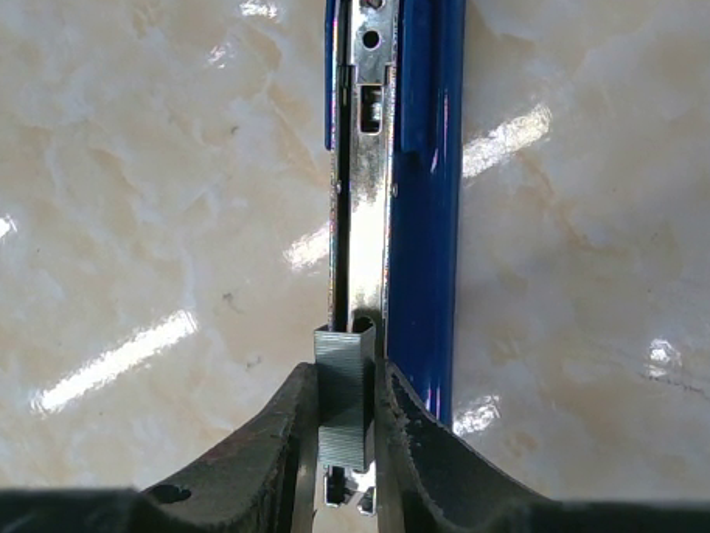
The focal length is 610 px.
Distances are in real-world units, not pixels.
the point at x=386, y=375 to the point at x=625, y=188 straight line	7.8 centimetres
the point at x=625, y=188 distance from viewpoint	15.3 centimetres
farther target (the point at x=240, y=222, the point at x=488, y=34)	the point at x=240, y=222
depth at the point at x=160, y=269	21.0 centimetres
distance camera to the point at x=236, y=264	19.8 centimetres
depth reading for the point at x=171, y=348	21.5 centimetres
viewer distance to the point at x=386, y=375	13.2 centimetres
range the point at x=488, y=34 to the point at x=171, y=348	14.5 centimetres
